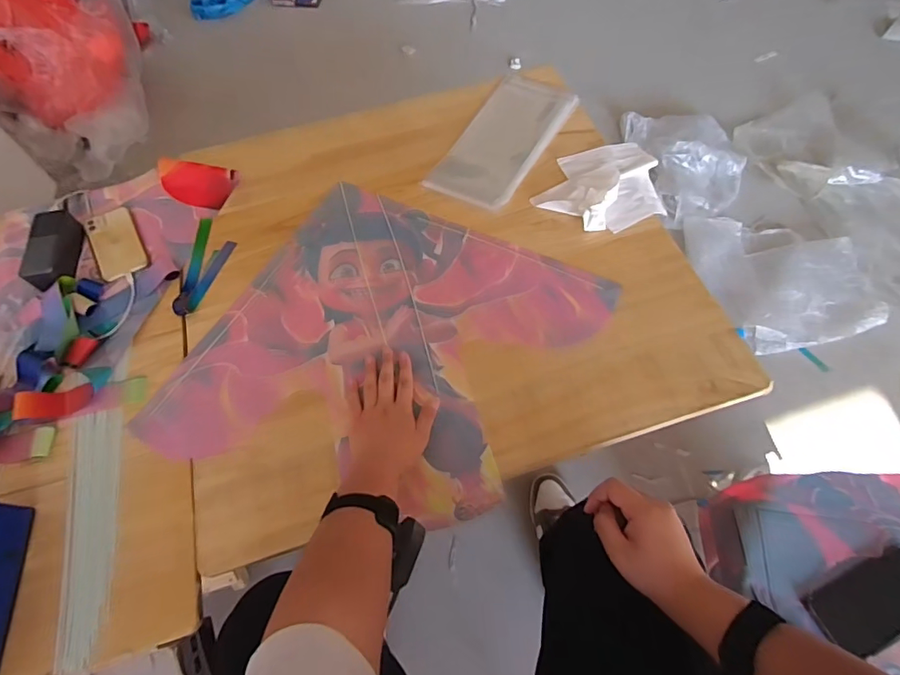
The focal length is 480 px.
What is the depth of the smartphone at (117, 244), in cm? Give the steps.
Edges: (104, 213), (128, 275)
Real span parallel to the image plane: about 11.5 cm
Apparent span = sqrt((128 - 104)^2 + (275 - 213)^2) = 66 px
Distance from the camera = focal length * real span / apparent span = 480 * 11.5 / 66 = 83.6 cm
